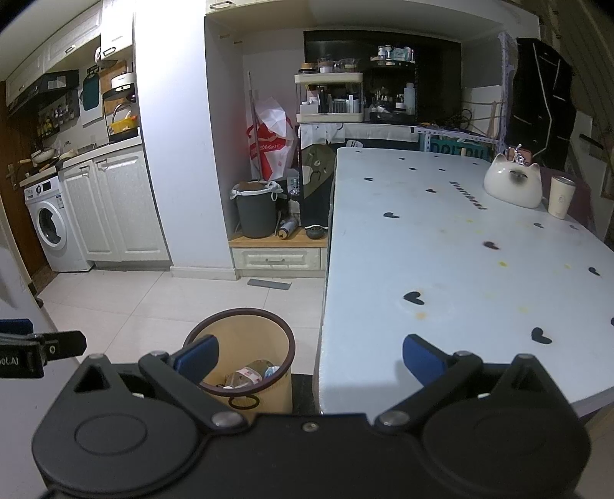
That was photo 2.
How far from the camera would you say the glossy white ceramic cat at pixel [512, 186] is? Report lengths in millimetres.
592

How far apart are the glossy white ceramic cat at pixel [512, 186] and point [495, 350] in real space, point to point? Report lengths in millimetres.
563

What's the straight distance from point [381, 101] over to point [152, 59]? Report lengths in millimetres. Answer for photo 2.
1220

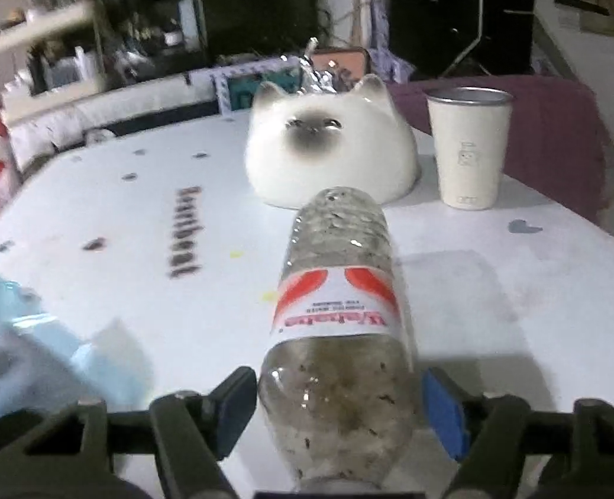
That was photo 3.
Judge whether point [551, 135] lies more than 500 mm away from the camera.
Yes.

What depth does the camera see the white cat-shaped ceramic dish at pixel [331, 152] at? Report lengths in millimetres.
391

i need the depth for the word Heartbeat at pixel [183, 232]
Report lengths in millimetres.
424

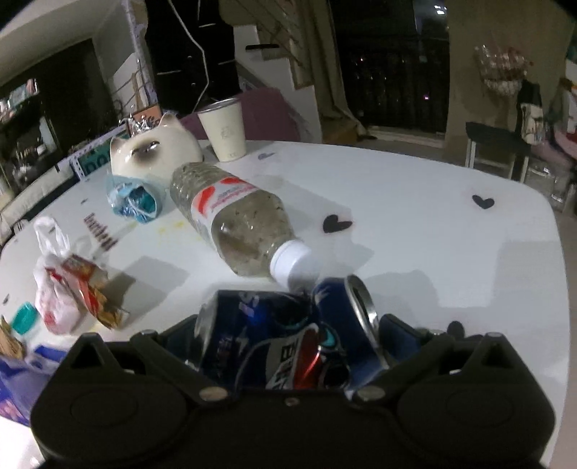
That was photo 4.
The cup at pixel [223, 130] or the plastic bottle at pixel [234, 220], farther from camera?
cup

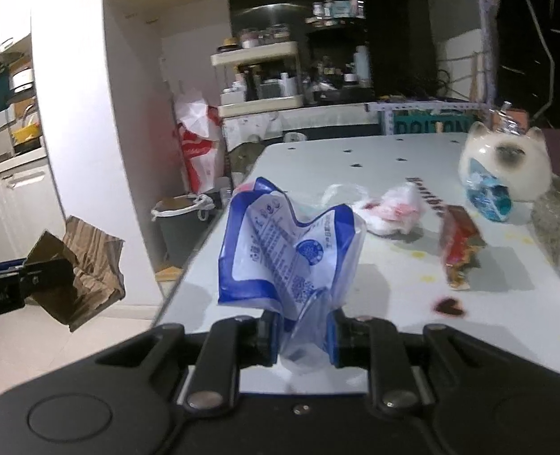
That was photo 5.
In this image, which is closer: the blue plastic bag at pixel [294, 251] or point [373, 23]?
blue plastic bag at pixel [294, 251]

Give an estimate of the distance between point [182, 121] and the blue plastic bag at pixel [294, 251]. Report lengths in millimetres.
1320

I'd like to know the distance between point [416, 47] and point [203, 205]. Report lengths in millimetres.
1237

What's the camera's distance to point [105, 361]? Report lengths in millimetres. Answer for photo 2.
71

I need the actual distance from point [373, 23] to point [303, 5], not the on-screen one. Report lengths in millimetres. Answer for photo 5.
338

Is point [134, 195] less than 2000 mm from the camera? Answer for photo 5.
Yes.

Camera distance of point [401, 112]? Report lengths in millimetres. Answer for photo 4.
2098

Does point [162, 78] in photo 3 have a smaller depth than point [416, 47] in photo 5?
Yes.

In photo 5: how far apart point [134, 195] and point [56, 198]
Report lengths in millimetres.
480

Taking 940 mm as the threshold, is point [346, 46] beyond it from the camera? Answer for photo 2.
Yes.

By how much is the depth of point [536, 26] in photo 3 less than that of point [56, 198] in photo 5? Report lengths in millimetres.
301

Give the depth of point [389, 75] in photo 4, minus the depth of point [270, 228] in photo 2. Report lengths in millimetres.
329

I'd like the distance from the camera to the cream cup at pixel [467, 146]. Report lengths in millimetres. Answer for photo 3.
357

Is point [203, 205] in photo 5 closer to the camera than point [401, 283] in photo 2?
No.

